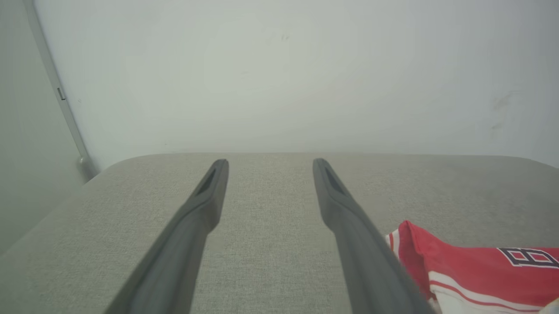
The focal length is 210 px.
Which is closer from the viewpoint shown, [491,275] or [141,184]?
[491,275]

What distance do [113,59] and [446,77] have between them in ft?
3.182

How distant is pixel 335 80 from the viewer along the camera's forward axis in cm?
62.6

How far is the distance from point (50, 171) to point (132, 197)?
483mm

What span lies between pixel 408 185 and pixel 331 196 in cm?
36.8

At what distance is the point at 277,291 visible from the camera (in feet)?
0.701

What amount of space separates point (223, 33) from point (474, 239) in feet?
2.163

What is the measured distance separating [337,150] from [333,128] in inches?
3.10

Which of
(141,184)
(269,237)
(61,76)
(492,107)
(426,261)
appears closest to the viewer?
(426,261)

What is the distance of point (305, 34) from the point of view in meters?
0.573

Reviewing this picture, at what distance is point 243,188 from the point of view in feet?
1.194

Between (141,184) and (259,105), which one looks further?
(259,105)

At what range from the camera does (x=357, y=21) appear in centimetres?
56.3

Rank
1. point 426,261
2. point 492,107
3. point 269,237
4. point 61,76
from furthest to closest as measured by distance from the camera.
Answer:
point 492,107 → point 61,76 → point 269,237 → point 426,261

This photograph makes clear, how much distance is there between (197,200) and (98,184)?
44.0 centimetres

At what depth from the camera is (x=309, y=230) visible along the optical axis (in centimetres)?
28.2

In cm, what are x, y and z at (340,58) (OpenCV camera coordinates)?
(17.4, -25.8, 60.1)

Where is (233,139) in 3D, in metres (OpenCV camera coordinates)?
(-0.148, -0.033, 0.699)

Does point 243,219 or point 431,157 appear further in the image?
point 431,157

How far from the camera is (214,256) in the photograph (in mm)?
245

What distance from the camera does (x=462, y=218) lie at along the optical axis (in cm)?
30.6

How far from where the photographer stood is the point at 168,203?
325mm

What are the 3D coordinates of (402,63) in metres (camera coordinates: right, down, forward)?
(0.358, -0.251, 0.612)
